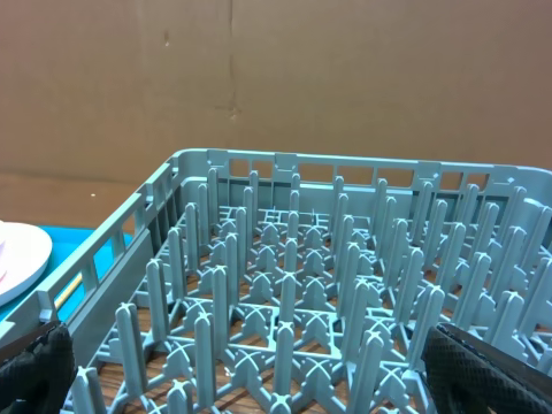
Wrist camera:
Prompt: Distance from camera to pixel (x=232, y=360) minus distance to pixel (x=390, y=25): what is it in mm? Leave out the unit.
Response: -221

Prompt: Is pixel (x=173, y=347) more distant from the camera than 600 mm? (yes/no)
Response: no

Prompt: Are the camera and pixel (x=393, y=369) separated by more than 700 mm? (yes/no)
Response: no

